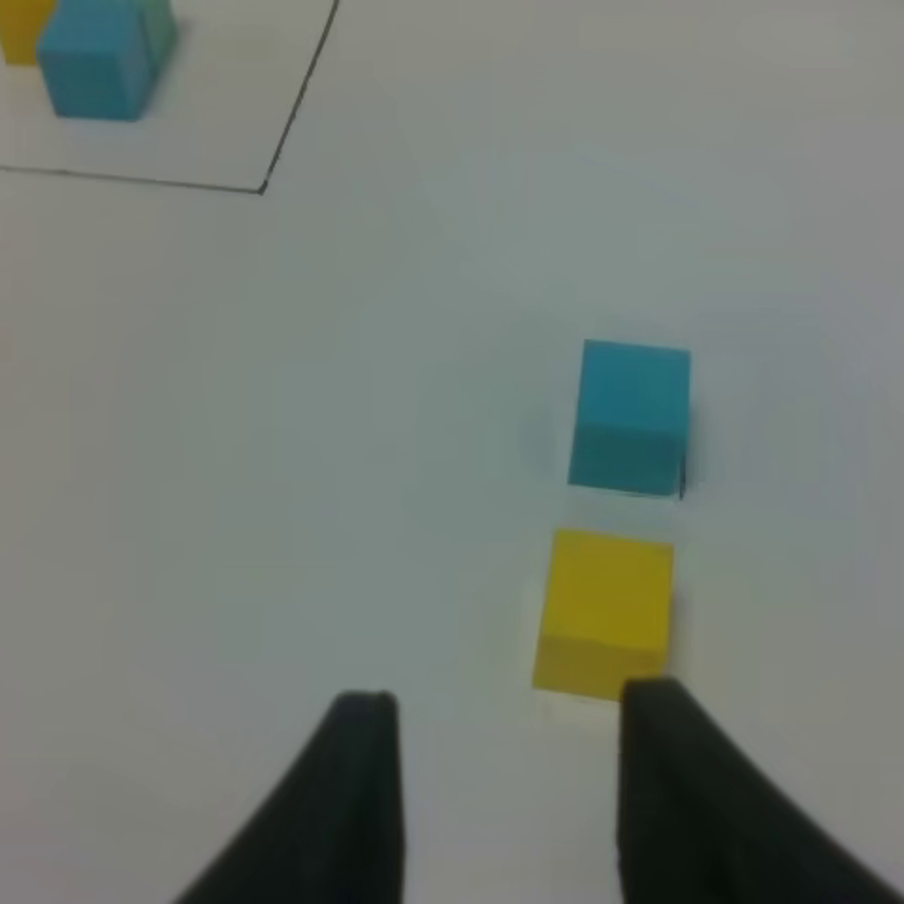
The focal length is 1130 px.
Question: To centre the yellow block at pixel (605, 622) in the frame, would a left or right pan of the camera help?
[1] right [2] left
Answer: 1

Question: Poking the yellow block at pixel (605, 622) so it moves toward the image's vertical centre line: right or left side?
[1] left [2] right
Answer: 2

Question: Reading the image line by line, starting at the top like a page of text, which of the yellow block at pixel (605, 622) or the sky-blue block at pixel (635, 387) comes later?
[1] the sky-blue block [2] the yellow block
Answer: 2

